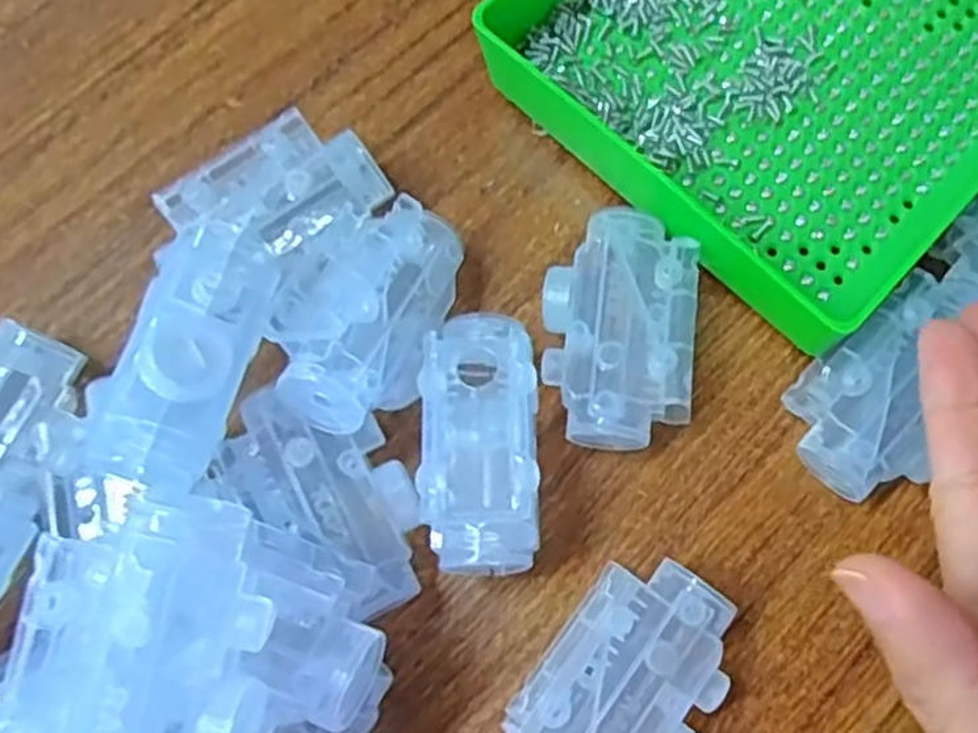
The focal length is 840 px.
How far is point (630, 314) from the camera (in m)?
0.240
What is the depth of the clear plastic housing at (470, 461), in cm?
23.9
